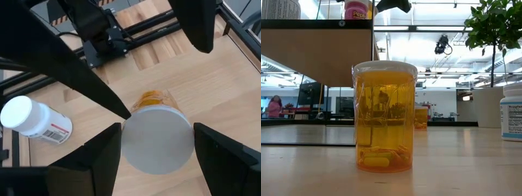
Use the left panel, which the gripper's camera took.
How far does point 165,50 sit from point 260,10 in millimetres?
259

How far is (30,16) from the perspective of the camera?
5.6cm

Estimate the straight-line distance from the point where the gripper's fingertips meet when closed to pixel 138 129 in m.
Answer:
0.013

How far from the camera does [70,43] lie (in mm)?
608

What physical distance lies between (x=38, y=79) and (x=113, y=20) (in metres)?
0.293

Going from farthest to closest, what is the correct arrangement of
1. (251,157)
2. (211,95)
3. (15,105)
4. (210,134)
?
(211,95) > (15,105) > (210,134) > (251,157)

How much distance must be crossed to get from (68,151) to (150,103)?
0.736 feet

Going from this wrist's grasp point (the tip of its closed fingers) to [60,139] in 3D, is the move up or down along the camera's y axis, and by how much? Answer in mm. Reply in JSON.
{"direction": "down", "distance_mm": 47}

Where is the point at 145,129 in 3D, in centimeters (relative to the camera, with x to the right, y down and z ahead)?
(1.0, 1.9, 10.9)

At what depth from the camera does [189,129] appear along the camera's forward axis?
0.350 ft

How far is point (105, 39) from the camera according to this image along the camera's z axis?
498 millimetres

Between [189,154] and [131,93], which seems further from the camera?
[131,93]

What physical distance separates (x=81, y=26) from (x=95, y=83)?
38.8cm

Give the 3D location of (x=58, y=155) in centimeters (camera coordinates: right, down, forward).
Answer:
(-11.8, 9.4, 29.4)

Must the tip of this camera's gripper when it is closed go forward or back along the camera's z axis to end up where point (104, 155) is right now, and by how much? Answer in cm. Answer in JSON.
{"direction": "back", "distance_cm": 3.7}

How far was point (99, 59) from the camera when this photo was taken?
1.715ft

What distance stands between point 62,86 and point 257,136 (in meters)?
0.500

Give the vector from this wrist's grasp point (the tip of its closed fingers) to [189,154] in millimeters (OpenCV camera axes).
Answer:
(20, 17, 2)

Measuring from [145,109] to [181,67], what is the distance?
0.225m

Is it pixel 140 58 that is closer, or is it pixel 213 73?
pixel 213 73

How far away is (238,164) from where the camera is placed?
0.061m

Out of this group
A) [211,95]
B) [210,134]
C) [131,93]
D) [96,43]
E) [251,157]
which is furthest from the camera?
[96,43]

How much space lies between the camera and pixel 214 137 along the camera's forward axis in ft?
0.262

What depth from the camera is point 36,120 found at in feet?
0.777

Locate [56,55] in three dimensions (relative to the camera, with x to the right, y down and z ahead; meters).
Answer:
(-0.027, -0.016, 0.067)

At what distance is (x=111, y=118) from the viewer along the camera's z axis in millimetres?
299

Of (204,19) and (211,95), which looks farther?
(211,95)
